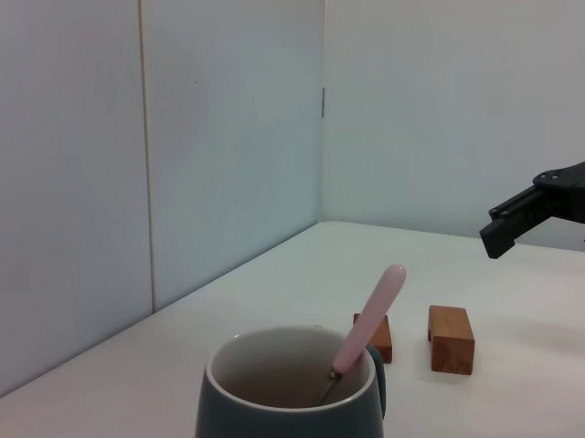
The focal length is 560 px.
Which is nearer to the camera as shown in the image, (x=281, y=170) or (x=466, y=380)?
(x=466, y=380)

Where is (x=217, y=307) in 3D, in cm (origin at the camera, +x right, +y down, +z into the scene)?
(-6.7, 8.5, 54.3)

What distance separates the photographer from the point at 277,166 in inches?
28.64

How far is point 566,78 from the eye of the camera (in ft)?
2.333

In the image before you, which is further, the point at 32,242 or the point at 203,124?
the point at 203,124

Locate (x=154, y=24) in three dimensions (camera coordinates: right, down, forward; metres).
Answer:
(-0.114, -0.171, 0.484)

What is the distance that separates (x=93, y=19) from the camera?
1.392 ft

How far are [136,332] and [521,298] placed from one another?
0.375 m

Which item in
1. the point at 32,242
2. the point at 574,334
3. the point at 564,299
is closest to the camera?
the point at 32,242

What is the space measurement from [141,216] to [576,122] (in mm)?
560

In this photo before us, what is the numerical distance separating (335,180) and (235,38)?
12.71 inches

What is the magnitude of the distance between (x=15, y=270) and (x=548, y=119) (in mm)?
651

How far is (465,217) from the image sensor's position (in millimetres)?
802

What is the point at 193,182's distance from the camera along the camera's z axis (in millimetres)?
563

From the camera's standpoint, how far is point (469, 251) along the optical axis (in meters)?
0.722

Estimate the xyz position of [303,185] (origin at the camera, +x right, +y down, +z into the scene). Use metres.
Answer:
(0.026, -0.053, 0.813)

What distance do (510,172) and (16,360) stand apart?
638mm

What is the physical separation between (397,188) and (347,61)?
200mm

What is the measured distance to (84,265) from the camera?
445 mm

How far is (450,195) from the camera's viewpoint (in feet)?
2.636

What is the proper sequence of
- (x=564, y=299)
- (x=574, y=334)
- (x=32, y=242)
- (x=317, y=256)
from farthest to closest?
(x=317, y=256) > (x=564, y=299) > (x=574, y=334) > (x=32, y=242)

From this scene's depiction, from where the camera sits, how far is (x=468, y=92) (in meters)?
0.760

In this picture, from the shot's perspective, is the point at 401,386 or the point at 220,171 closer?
the point at 401,386
